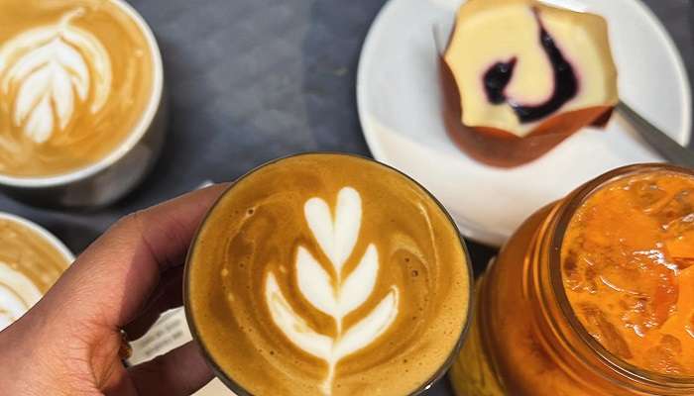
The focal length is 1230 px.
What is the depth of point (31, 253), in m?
0.447
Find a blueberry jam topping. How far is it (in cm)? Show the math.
Position in the image: (560, 81)
Opposite edges: (487, 98), (572, 68)
Apparent span = sqrt((572 - 487)^2 + (98 - 68)^2) = 90 px
Physical span: about 3.3 cm
Distance = focal length * physical span / apparent span = 1230 * 3.3 / 90 = 45.1 cm
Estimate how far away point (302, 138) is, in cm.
48.6
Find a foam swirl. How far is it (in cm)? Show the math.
Position in the image: (333, 288)
Opposite edges: (329, 393), (341, 189)
Apparent span = sqrt((341 - 329)^2 + (393 - 189)^2) = 204 px
Physical span: about 5.8 cm
Distance = focal length * physical span / apparent span = 1230 * 5.8 / 204 = 35.0 cm
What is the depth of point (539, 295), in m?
0.366
